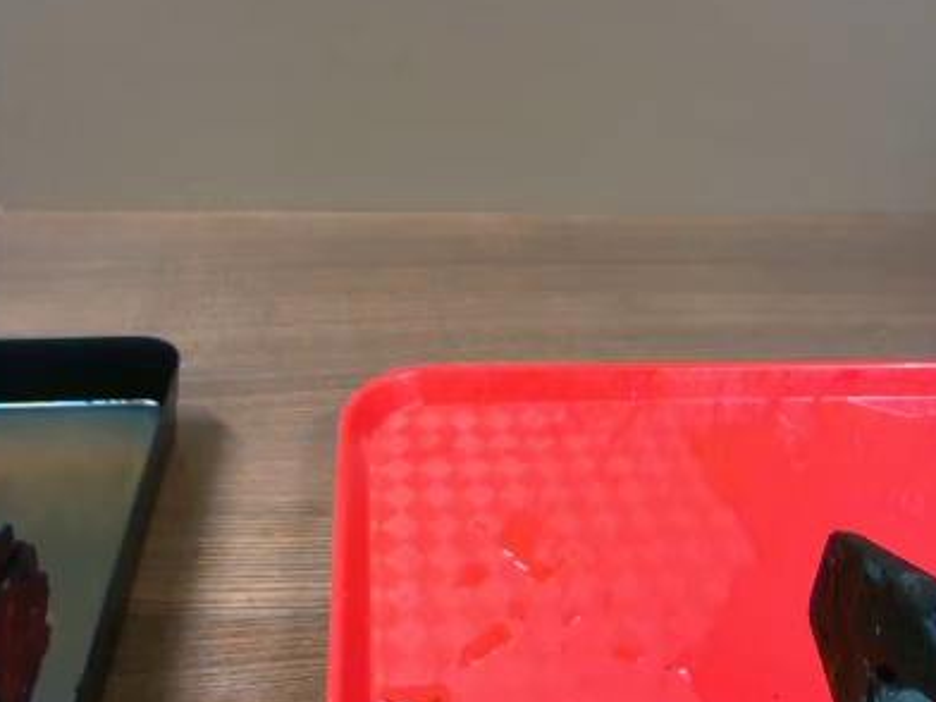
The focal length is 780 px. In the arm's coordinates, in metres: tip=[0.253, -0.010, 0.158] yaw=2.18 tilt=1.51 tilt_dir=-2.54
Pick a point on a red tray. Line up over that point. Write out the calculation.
Red tray: pixel (588, 507)
Where the gripper would land: below the picture
Offset right in the picture ≈ 0.077 m
Offset up in the picture ≈ 0.186 m
Picture right, in the arm's axes = (cos(yaw), sin(yaw)) = (cos(2.18), sin(2.18)) = (-0.572, 0.820)
Picture up, in the arm's axes = (-sin(yaw), cos(yaw)) = (-0.820, -0.572)
Move = offset right × picture right + offset up × picture up = 0.077 × (-0.572, 0.820) + 0.186 × (-0.820, -0.572) = (-0.197, -0.043) m
Target = tip + move = (0.253, -0.010) + (-0.197, -0.043) = (0.056, -0.053) m
Length of the move = √((-0.197)² + (-0.043)²) = 0.202 m
Already lined up (within 0.02 m)? 0.202 ≥ 0.02, so no
